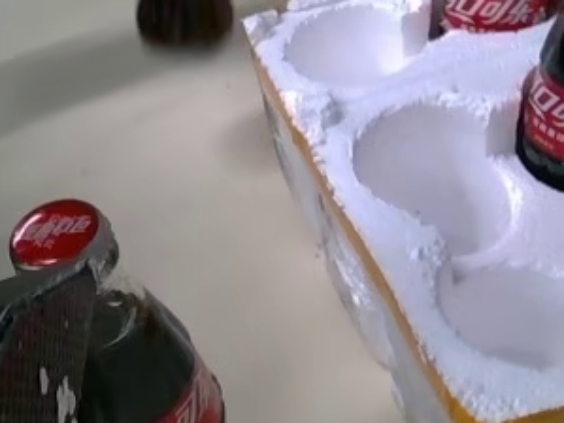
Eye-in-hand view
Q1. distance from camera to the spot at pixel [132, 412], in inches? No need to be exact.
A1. roughly 9 inches

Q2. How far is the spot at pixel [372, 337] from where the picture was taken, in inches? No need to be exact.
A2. roughly 13 inches

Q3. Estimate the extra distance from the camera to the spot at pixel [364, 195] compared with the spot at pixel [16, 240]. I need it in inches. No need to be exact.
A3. roughly 4 inches

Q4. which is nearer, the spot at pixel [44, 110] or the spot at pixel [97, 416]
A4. the spot at pixel [97, 416]

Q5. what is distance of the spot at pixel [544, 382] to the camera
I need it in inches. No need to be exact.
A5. roughly 9 inches

